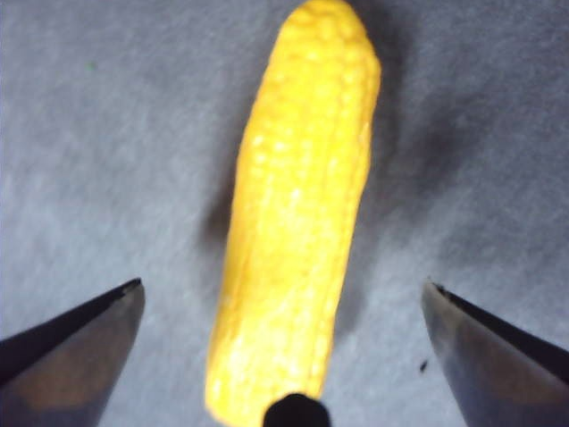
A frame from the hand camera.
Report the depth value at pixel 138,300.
12.3 cm
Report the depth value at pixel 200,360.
17.2 cm
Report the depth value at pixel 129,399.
18.2 cm
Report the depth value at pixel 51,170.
15.6 cm
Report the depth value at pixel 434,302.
12.5 cm
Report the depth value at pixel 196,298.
16.5 cm
